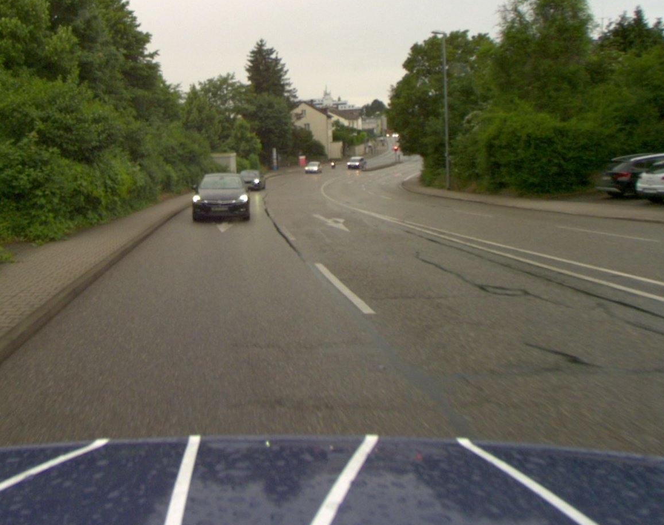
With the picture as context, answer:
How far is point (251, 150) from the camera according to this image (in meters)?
64.7

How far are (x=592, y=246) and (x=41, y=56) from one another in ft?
66.6

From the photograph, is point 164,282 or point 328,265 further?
point 328,265

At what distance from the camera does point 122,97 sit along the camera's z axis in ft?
92.7

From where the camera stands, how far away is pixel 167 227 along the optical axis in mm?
14652

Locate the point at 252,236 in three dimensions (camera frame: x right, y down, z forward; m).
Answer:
(-2.08, -0.62, 13.27)

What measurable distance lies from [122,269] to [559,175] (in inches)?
879

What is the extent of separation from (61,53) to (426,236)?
16729 millimetres

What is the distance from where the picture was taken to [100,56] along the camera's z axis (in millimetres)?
23268

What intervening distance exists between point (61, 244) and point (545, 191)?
881 inches

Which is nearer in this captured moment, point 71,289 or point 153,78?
point 71,289

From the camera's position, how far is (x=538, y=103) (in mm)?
28788

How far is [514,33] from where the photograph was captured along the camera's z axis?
94.6ft

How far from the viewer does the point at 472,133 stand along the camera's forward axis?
3525 cm

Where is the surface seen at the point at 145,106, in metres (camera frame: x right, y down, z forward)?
(-13.55, -11.14, 35.01)

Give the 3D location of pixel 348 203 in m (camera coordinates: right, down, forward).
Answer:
(0.55, -2.90, 26.58)

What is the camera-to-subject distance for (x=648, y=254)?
1164 centimetres

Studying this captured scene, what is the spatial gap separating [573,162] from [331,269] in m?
20.0

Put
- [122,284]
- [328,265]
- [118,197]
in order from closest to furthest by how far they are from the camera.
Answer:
[122,284], [328,265], [118,197]

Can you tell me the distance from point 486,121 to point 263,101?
171 feet

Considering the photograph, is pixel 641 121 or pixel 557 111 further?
pixel 557 111

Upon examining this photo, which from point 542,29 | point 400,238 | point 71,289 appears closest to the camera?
point 71,289

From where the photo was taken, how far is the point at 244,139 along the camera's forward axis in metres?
64.1
